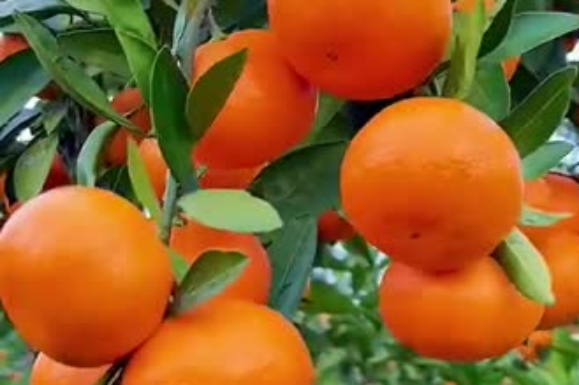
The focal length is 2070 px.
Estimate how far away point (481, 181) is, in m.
0.693
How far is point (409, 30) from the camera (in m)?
0.708
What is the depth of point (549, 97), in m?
0.774
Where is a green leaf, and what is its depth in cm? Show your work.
Position in the image: (173, 120)
Edges: (161, 50), (185, 192)
Size in the image = √((185 - 161)² + (192 - 50)²) = 144 px
True size ≈ 5.0 cm
Distance = focal length · true size / size in the image = 2070 · 5.0 / 144 = 71.9 cm
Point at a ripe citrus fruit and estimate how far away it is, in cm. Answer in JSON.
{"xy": [215, 384], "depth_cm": 69.0}
